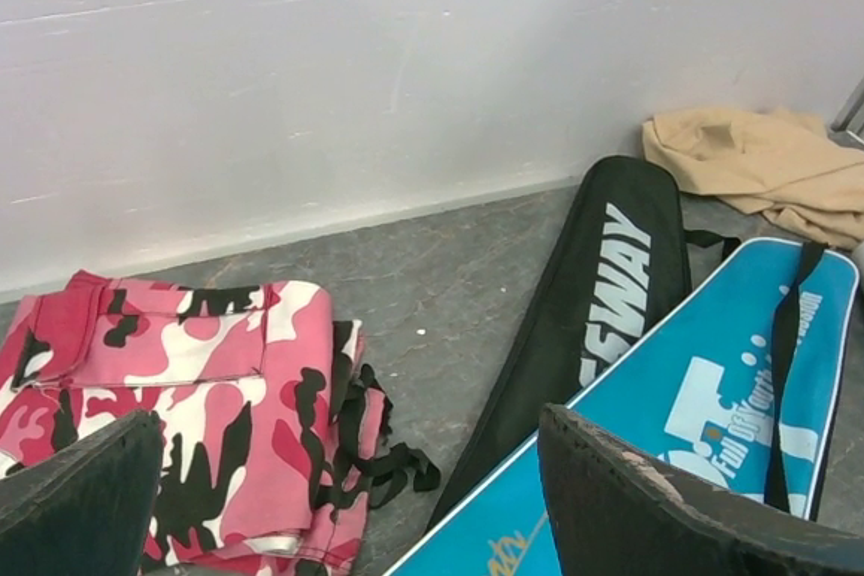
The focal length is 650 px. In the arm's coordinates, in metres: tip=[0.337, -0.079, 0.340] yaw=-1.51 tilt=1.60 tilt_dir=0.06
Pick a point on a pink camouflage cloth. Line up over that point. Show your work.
Pink camouflage cloth: pixel (175, 399)
Where the gripper would land: below the picture
Error right in the picture ≈ -0.139 m
Error up in the picture ≈ 0.207 m
Picture right, in the arm's axes = (cos(yaw), sin(yaw)) = (cos(-1.51), sin(-1.51)) = (0.061, -0.998)
Picture up, in the arm's axes = (-sin(yaw), cos(yaw)) = (0.998, 0.061)
Move = error right * picture right + error up * picture up = -0.139 * (0.061, -0.998) + 0.207 * (0.998, 0.061) = (0.198, 0.151) m
New position = tip + move = (0.337, -0.079) + (0.198, 0.151) = (0.535, 0.072) m
Distance to move = sqrt(0.198^2 + 0.151^2) = 0.249 m
Lined up already (within 0.02 m)? 0.249 >= 0.02, so no
